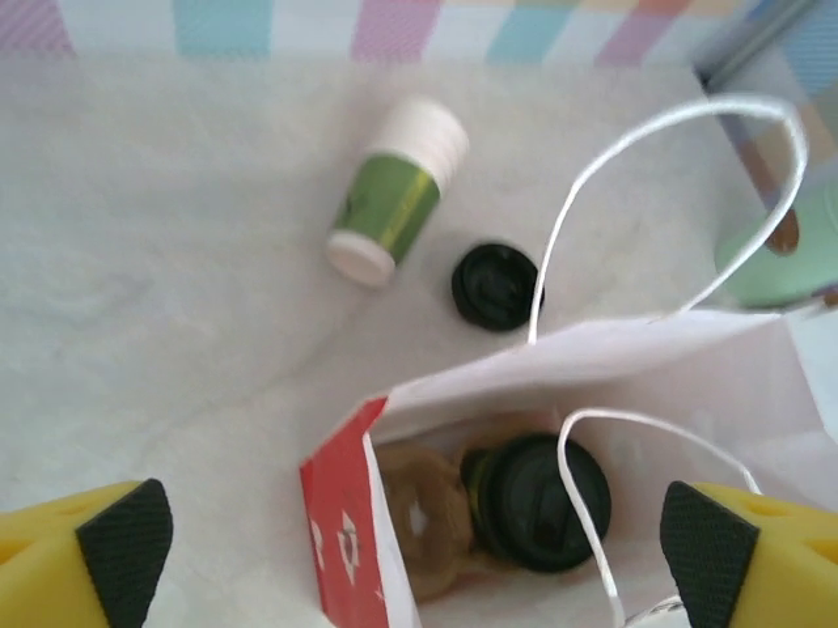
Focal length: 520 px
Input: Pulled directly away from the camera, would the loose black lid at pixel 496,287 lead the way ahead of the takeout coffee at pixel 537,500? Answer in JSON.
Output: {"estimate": "yes"}
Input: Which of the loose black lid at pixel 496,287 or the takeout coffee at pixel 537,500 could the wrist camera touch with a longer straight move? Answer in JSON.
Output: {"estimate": "the loose black lid"}
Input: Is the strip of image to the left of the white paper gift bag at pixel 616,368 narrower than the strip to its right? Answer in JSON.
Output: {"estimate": "no"}
